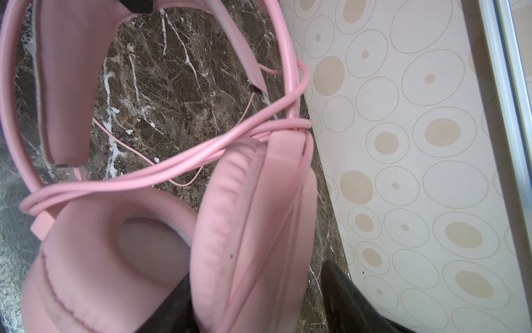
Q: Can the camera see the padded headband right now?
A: yes
